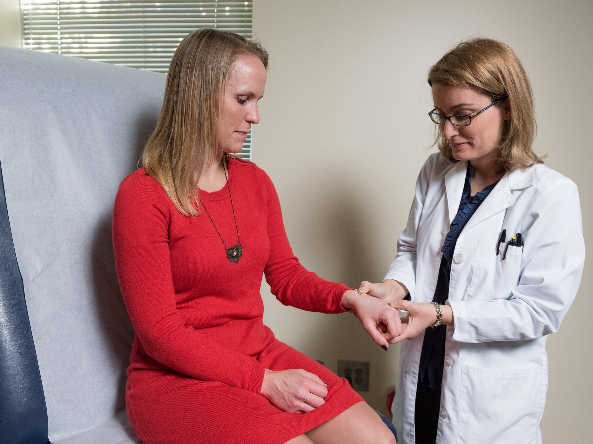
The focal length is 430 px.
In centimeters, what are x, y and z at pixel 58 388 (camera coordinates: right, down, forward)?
(-56, 39, 103)

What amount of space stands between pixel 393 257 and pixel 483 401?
2.62 ft

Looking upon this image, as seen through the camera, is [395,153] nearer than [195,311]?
No

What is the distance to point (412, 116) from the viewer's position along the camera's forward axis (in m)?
1.73

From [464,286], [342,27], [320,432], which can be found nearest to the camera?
[320,432]

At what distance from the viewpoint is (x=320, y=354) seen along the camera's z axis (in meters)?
1.92

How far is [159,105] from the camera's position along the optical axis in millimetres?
1307

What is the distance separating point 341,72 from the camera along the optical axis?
5.70ft

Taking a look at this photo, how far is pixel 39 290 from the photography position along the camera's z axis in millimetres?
1018

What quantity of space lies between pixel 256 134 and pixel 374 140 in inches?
19.4

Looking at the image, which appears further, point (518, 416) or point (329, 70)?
point (329, 70)

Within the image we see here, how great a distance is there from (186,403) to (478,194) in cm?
92

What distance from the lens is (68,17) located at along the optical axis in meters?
2.21

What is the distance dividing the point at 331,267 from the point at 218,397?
1.04 metres

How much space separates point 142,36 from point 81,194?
4.57ft

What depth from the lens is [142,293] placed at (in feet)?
3.03

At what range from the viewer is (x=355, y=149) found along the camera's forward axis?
177 cm

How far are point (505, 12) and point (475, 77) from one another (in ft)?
2.59

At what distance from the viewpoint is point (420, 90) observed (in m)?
1.72

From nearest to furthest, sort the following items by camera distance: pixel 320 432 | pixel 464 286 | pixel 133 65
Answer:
1. pixel 320 432
2. pixel 464 286
3. pixel 133 65

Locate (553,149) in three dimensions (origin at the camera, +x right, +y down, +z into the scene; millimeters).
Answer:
(1007, -286, 1670)

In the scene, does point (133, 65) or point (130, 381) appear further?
point (133, 65)

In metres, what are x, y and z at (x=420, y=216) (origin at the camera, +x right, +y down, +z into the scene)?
(0.40, -0.02, 1.37)
